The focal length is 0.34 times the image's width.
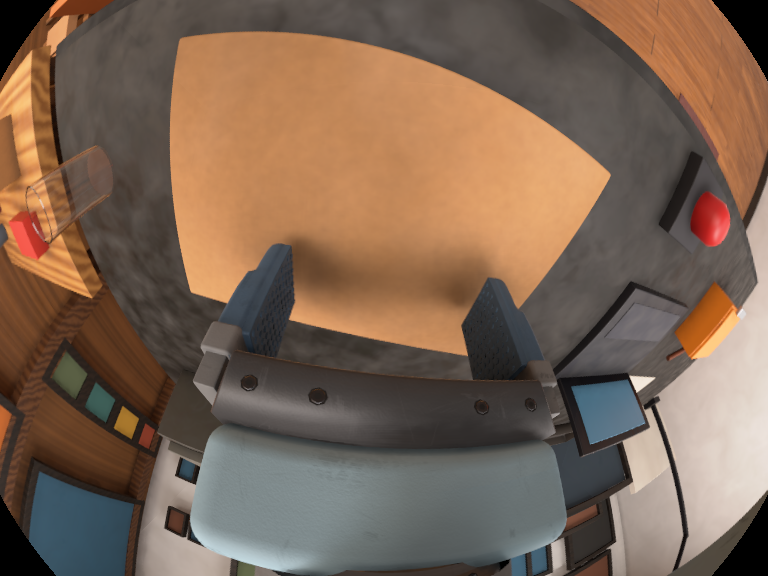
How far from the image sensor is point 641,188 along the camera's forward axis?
0.494 ft

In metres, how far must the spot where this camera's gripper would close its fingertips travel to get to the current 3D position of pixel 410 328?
0.048

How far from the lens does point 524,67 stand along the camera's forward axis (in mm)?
110

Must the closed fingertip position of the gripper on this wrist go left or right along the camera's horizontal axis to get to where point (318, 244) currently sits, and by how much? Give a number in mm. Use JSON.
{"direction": "left", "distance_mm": 34}

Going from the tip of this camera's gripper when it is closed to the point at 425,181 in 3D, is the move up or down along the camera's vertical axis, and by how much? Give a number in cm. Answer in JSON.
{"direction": "up", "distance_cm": 4.6}

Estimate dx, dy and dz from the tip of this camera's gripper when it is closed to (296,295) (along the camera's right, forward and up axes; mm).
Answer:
(-54, 19, -3)

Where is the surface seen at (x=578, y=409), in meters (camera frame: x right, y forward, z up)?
(0.299, 0.296, -0.187)

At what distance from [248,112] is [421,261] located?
0.357 feet

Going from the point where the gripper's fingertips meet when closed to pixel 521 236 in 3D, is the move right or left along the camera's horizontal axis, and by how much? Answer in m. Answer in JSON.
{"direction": "right", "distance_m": 0.069}

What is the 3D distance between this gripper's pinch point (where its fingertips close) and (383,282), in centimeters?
1.3

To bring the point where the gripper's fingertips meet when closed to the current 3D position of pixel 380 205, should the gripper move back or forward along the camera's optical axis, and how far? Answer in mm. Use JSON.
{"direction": "back", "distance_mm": 18}

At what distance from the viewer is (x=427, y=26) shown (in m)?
0.100

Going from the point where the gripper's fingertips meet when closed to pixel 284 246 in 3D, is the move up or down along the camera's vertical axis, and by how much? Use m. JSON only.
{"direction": "up", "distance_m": 0.020}

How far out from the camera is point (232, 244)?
126 millimetres

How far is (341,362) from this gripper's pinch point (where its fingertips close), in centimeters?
22.3

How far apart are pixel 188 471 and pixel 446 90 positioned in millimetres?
2549

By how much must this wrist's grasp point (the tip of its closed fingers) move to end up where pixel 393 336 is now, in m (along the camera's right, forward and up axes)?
(0.005, 0.043, -0.032)

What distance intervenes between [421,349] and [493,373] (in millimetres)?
202

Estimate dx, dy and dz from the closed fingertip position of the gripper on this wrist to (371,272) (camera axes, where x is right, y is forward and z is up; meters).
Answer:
(-0.008, 0.007, 0.009)

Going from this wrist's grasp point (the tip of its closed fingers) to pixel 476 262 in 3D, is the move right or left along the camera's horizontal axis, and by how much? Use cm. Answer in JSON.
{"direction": "right", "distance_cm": 4.7}
